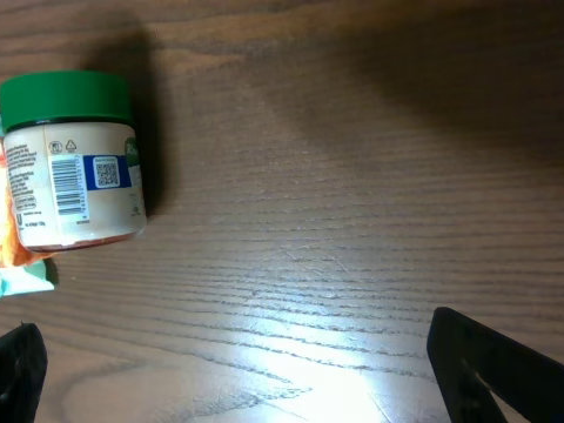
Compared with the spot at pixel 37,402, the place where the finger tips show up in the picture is higher.
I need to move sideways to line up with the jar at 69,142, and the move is 7cm to the left.
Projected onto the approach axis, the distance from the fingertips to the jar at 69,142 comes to 10cm.
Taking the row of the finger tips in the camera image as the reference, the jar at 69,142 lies above it.
